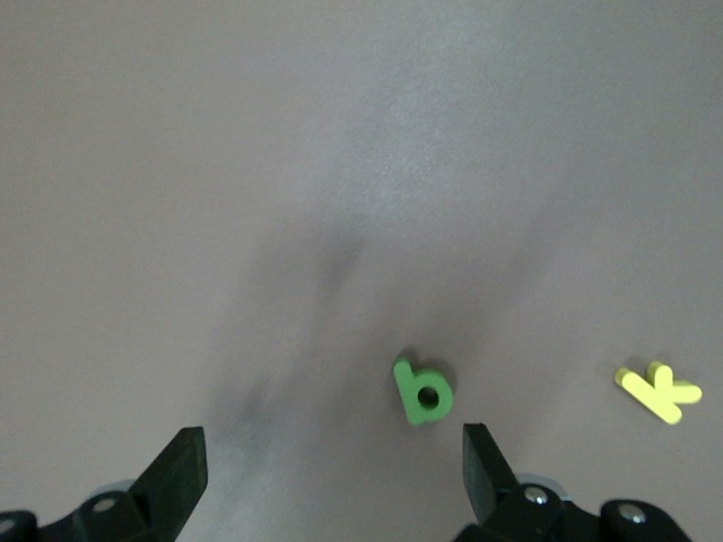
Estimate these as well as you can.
The lateral correction needed for the small green foam letter seen at (x=424, y=390) is to the right.
The along-axis distance from the fingertips to the small green foam letter seen at (x=424, y=390) works out to 54 millimeters.
